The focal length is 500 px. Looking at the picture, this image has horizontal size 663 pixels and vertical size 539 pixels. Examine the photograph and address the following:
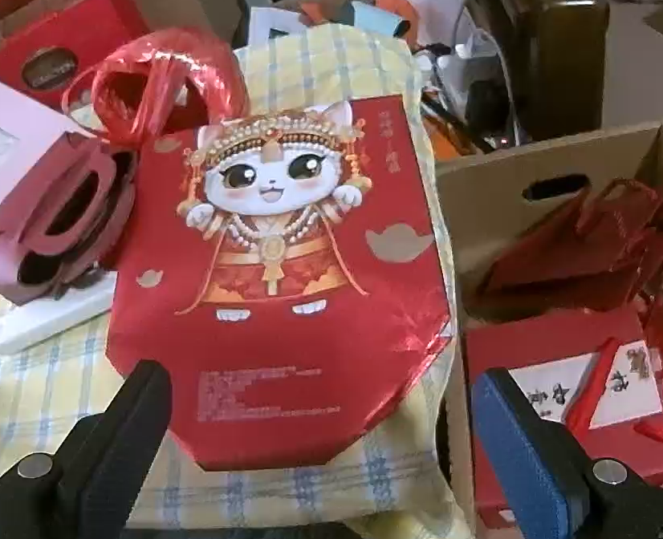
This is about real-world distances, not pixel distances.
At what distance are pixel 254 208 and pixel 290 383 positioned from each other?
92 millimetres

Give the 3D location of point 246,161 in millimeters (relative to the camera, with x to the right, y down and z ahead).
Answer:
(-44, -56, 251)

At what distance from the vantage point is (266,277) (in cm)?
21.7

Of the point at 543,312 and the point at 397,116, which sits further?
the point at 543,312

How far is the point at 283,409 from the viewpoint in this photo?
0.595ft

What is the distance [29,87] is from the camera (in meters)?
0.69

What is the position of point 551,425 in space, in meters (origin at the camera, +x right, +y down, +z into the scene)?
(0.043, 0.031, 0.086)

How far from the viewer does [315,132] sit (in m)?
0.25

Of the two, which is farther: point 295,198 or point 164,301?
point 295,198

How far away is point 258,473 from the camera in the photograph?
19.0 cm

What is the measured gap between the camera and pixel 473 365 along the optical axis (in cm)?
30.7

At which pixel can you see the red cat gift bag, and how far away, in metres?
[283, 282], 0.214 metres

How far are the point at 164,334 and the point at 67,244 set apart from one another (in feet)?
0.24

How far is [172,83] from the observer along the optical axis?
0.27 meters

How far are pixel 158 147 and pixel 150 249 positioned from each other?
7.0 centimetres

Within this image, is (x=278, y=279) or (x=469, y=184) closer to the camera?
(x=278, y=279)

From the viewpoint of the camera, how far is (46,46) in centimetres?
63.4

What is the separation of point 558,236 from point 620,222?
0.07 meters
